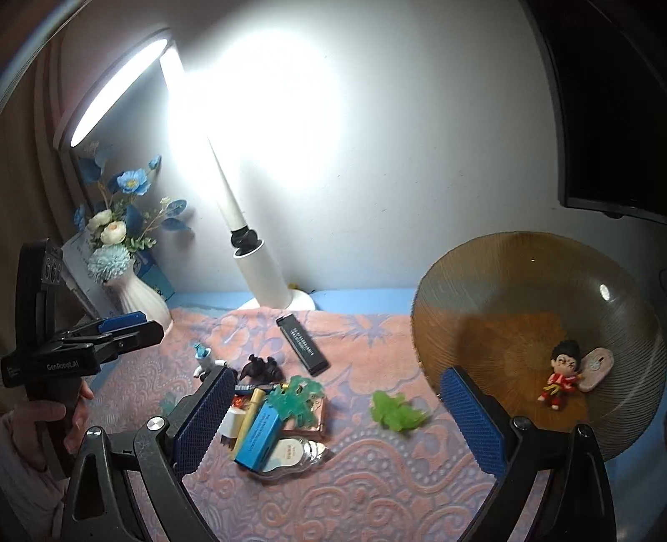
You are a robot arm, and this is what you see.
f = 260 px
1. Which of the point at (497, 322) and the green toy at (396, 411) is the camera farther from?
The point at (497, 322).
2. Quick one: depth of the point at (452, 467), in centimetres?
Roughly 16 centimetres.
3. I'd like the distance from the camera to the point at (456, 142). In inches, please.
Roughly 9 inches.
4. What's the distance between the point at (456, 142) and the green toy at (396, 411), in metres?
Roughly 0.28 metres.
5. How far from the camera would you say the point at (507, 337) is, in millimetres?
Roughly 231 millimetres.
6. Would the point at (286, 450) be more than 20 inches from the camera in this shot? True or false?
False.
